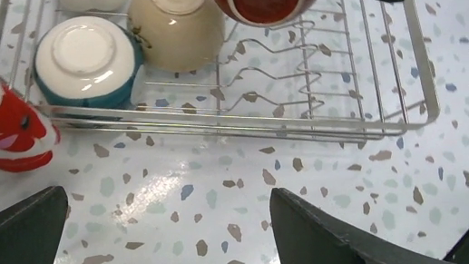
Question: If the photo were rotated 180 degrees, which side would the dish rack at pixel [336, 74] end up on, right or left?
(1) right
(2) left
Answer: 2

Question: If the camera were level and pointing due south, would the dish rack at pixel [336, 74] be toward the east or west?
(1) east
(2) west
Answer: 2

